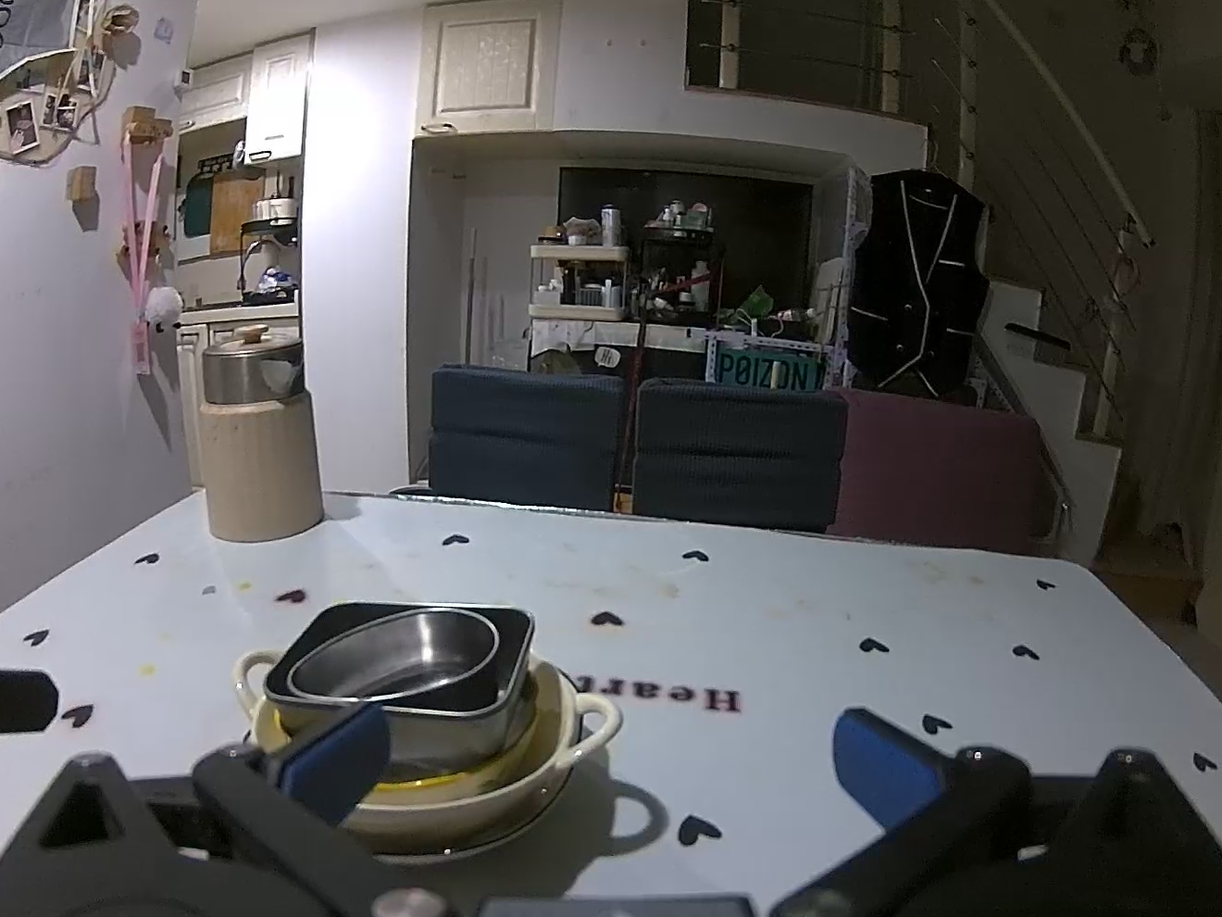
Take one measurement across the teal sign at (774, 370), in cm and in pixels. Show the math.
Real span ~ 33.3 cm
Opposite edges: (716, 364), (821, 375)
Apparent span = sqrt((821 - 716)**2 + (375 - 364)**2) = 106 px
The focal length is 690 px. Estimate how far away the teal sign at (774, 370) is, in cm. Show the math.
Distance = focal length * real span / apparent span = 690 * 33.3 / 106 = 216.8 cm
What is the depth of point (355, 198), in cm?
201.7
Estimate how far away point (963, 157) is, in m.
1.567
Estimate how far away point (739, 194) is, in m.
2.111
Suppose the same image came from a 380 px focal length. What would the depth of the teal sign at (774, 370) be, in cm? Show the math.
Distance = focal length * real span / apparent span = 380 * 33.3 / 106 = 119.4 cm
